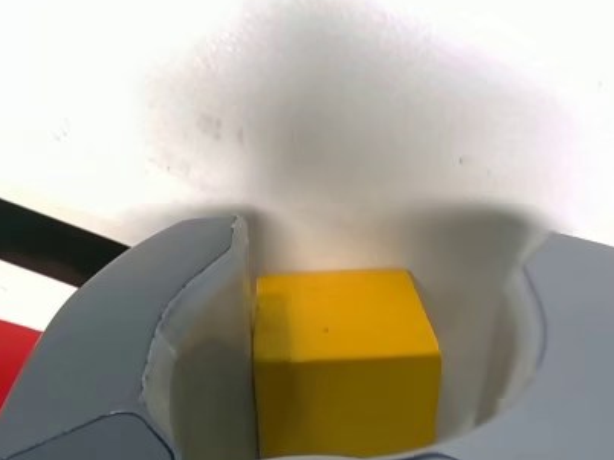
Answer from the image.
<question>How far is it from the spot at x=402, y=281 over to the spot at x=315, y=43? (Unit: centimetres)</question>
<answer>about 6.2cm</answer>
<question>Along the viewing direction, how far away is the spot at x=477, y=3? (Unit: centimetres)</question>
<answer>about 13.7cm</answer>
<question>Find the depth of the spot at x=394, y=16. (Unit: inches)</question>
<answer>about 5.4in</answer>
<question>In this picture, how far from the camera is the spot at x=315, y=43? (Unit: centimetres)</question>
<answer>about 13.9cm</answer>
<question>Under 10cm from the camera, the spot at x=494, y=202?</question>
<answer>no</answer>
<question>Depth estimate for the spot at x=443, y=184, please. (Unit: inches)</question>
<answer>about 6.1in</answer>
